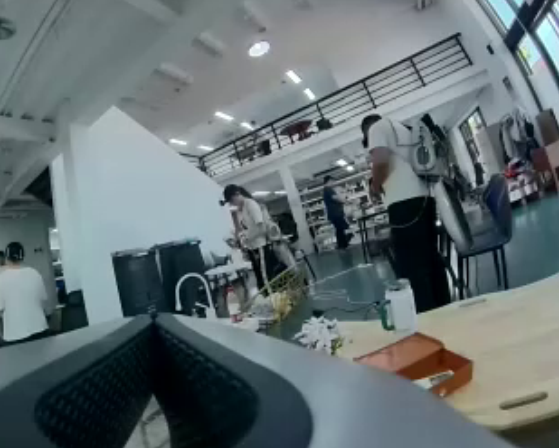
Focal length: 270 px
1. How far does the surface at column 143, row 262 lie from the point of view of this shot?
2.64m
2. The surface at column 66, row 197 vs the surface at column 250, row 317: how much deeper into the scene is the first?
0.84m
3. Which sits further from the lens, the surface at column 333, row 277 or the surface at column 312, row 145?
The surface at column 312, row 145
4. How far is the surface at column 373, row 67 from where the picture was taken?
6.17m
